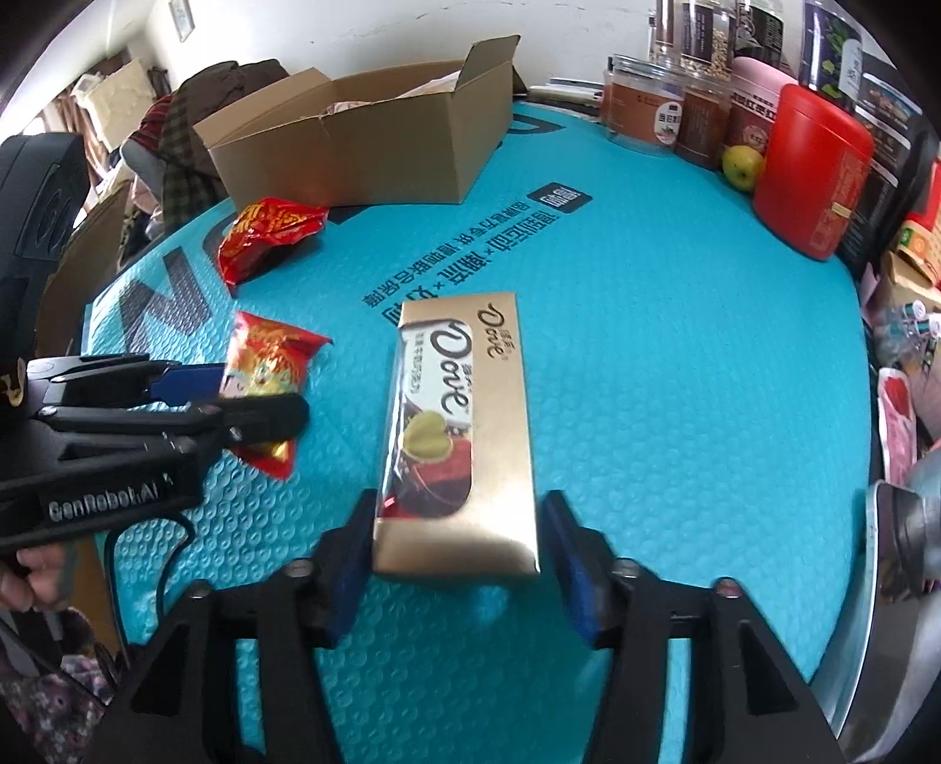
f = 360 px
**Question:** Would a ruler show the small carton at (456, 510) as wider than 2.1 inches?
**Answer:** No

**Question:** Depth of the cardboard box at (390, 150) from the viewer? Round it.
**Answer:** 8 inches

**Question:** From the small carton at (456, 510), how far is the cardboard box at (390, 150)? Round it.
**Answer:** 9 inches

